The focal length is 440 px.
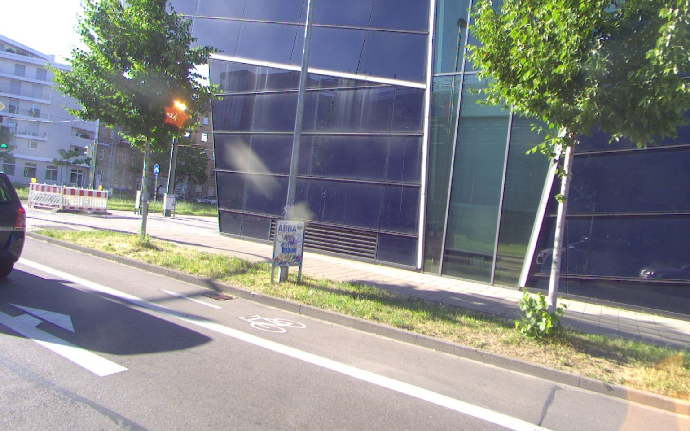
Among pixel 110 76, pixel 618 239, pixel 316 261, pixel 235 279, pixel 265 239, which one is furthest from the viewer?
pixel 265 239

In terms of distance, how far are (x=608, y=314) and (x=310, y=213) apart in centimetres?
843

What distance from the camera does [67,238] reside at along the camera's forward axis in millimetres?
11705

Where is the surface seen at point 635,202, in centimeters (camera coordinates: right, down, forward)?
(621, -28, 943)

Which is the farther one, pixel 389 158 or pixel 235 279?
pixel 389 158

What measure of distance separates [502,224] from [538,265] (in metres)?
1.25

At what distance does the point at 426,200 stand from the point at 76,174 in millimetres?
76830

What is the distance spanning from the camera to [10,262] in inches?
241

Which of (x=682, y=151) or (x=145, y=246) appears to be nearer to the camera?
(x=682, y=151)

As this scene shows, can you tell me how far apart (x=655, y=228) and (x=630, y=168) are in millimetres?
1317

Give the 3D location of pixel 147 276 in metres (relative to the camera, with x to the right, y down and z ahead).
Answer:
(-3.79, 1.14, 8.54)

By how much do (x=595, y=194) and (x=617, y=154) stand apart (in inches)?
36.6

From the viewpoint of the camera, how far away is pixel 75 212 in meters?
21.6

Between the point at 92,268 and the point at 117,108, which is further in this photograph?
the point at 117,108

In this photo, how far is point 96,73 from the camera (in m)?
10.1

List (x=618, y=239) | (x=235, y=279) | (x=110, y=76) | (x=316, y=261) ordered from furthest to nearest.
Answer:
(x=316, y=261) > (x=110, y=76) > (x=618, y=239) > (x=235, y=279)

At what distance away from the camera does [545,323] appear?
5.96 meters

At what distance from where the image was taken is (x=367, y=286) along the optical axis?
9.01 meters

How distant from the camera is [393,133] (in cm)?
1261

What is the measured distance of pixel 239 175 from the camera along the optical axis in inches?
616

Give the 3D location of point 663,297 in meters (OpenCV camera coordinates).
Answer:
(6.59, 1.64, 9.07)

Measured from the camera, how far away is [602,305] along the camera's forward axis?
964 centimetres

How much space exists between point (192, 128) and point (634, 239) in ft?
37.0
